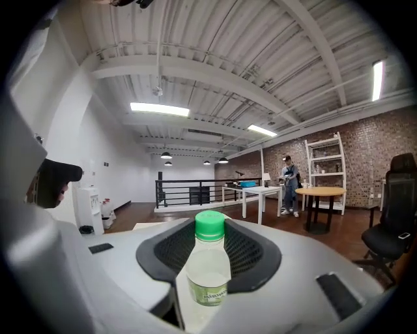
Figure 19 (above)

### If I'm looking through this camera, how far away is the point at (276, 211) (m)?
2.53 m

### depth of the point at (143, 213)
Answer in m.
2.65 m

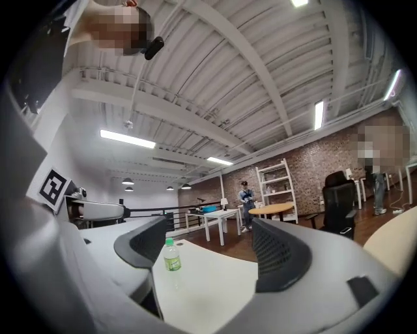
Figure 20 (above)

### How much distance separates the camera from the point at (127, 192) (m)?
5.16 m

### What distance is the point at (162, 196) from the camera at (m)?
6.51 m

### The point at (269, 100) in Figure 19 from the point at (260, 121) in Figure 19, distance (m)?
1.48 m

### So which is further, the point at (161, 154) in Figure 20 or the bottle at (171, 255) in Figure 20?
the point at (161, 154) in Figure 20

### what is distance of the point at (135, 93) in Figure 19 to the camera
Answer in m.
1.70 m

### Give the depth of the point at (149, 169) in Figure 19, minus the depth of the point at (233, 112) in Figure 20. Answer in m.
3.38 m

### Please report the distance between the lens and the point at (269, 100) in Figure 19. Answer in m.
1.80 m

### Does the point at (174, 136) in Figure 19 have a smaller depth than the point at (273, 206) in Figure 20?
no

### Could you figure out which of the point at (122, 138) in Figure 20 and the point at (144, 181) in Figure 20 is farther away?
the point at (144, 181) in Figure 20

